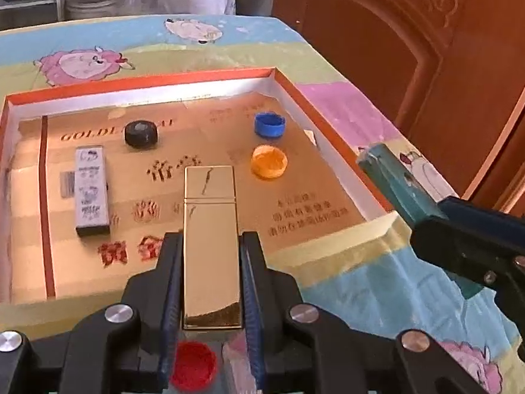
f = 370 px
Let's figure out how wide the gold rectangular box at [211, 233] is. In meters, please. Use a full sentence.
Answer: The gold rectangular box at [211, 233] has a width of 0.017 meters.
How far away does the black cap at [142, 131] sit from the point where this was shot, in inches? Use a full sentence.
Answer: Relative to the camera, the black cap at [142, 131] sits at a depth of 12.5 inches.
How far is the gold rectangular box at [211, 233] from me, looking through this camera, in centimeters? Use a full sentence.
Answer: From where the picture was taken, the gold rectangular box at [211, 233] is about 11.5 centimeters away.
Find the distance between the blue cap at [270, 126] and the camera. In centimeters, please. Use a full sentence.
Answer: The blue cap at [270, 126] has a depth from the camera of 33.8 centimeters.
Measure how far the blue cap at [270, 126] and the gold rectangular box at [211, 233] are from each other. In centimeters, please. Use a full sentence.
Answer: In the real scene, the blue cap at [270, 126] and the gold rectangular box at [211, 233] are separated by 23.4 centimeters, point to point.
